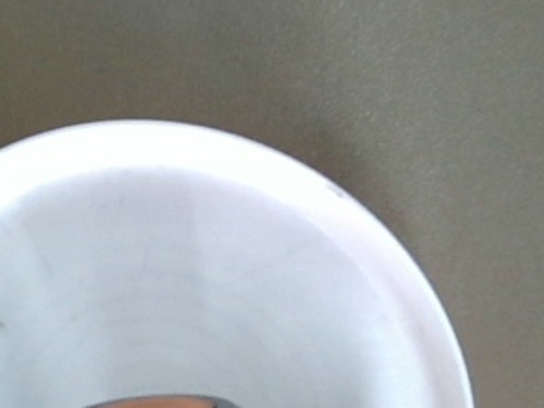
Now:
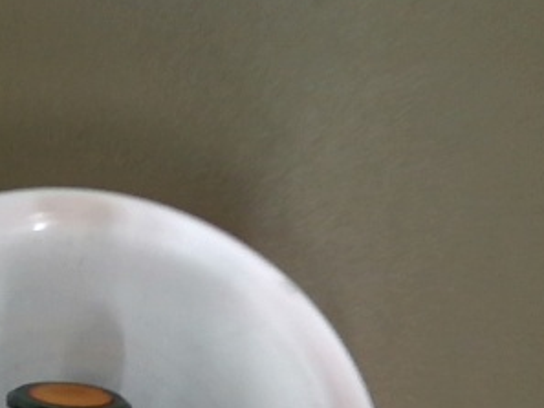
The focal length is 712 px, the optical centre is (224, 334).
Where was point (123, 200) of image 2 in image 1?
[154, 128]
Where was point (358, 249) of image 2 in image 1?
[411, 142]
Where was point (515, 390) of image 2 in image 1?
out of view
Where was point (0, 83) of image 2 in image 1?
[16, 28]
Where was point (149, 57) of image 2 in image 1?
out of view
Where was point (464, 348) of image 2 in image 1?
out of view
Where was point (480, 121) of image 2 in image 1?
out of view
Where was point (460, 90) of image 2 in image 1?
out of view
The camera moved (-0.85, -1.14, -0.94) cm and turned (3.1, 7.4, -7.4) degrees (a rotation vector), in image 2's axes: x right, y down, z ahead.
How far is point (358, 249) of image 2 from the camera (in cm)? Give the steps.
Same point in image 1: (411, 142)
Lens distortion: small
Without the rotation = (411, 142) rotated by (-3.1, -7.4, 7.4) degrees = (334, 206)
Disparity in y = 206 - 249 = -43 px
Pixels from centre = 206 - 334 = -128 px
Depth = (focal length · move down - pixels from centre · move ahead) / disparity = (712 · (-1.14) - (-128) · (-0.94)) / (-43) = (-811.68 - 120.32) / (-43) = -932 / (-43) = 21.7 cm
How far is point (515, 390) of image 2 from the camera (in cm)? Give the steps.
Same point in image 1: out of view, so can't triangulate
Estimated depth ≈ 22.2 cm
